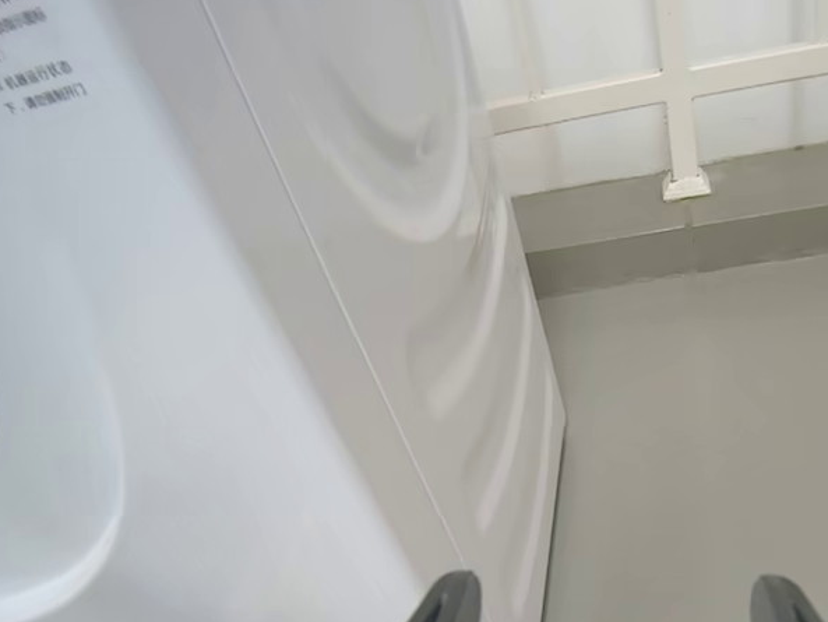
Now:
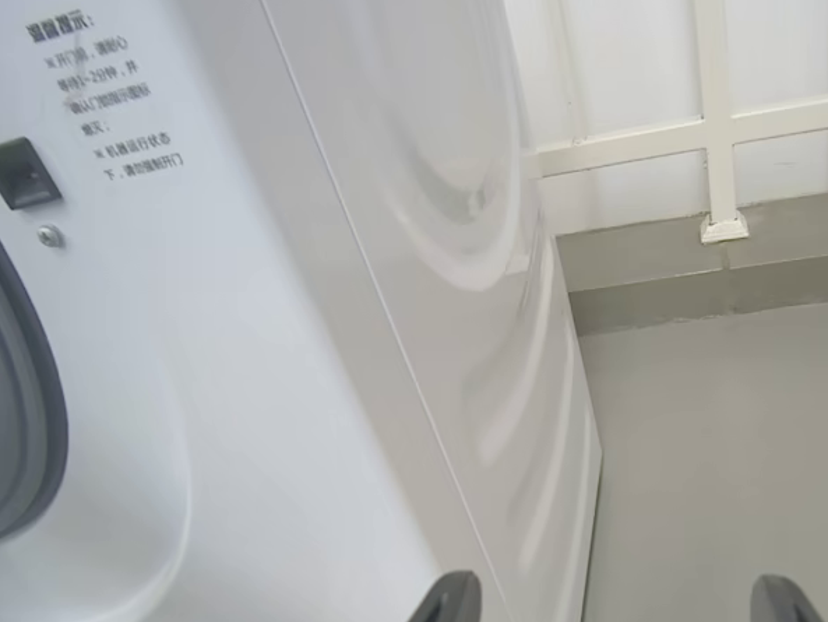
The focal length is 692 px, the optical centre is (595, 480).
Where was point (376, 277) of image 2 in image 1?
[307, 222]
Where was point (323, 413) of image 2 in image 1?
[255, 365]
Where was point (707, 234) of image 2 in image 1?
[669, 191]
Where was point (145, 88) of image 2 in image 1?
[41, 13]
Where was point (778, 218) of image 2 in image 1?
[740, 174]
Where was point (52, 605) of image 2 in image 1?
out of view
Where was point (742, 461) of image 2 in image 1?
[705, 420]
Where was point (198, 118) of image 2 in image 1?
[99, 45]
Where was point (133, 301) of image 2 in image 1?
[46, 250]
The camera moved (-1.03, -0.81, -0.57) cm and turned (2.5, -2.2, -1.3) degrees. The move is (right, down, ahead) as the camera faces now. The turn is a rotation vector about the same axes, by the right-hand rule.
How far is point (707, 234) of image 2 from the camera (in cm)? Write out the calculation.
Match in image 1: (669, 191)
Lens distortion: small
Corrected for the turn = (669, 191) rotated by (-2.5, 2.2, 1.3) degrees = (701, 227)
Disparity in y = 227 - 234 = -7 px, too small to triangulate
Depth by eye ≈ 101.4 cm
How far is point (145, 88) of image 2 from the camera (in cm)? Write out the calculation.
Match in image 1: (41, 13)
Lens distortion: too large to triangulate
Depth by eye ≈ 19.9 cm
